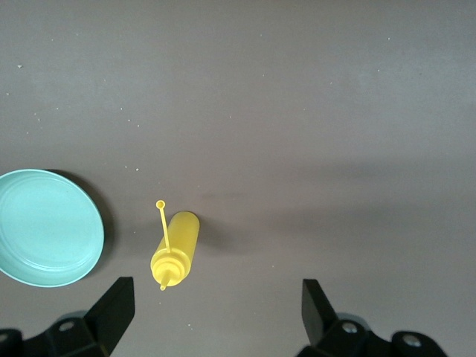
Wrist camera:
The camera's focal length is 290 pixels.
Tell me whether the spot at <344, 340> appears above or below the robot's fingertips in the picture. The spot at <344, 340> appears below the robot's fingertips in the picture.
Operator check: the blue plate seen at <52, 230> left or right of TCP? Looks like left.
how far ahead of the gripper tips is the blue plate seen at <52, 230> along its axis About 0.305 m along the axis.
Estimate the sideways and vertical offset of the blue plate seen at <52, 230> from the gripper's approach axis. It's 0.296 m left and 0.060 m down.
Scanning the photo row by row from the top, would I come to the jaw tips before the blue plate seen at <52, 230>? No.
